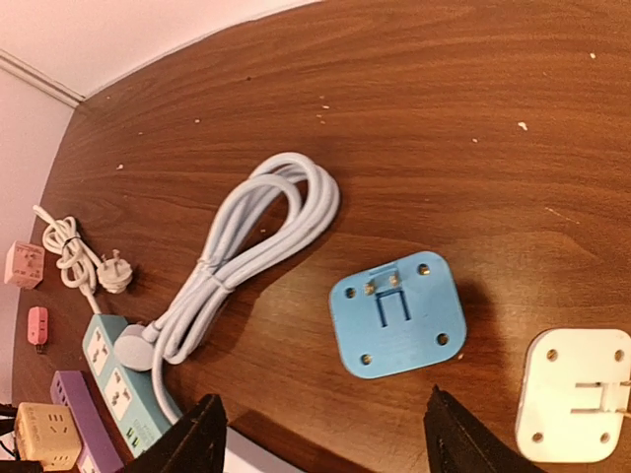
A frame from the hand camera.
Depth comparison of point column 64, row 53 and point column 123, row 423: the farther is point column 64, row 53.
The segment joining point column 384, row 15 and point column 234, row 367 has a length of 0.299 m.
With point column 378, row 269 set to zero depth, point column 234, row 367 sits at 0.040 m.
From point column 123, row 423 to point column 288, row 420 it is 0.145 m.
